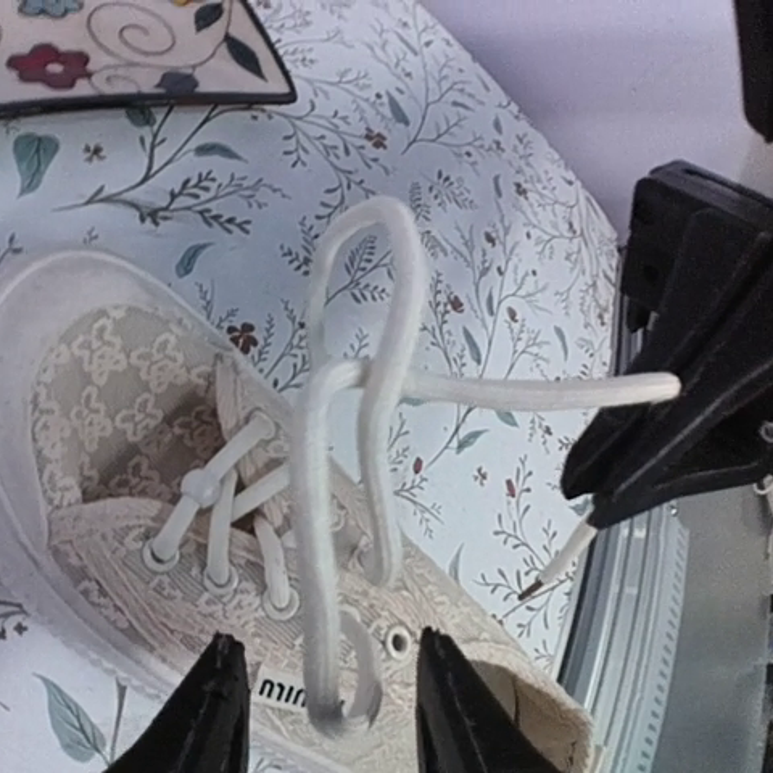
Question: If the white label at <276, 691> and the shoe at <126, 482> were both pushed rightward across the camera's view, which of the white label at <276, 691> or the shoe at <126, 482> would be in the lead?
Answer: The white label

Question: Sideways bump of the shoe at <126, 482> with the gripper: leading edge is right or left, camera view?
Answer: Left

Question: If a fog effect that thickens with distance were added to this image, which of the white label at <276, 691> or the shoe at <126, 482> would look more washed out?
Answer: The shoe

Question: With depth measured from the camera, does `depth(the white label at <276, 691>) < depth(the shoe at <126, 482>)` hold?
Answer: Yes

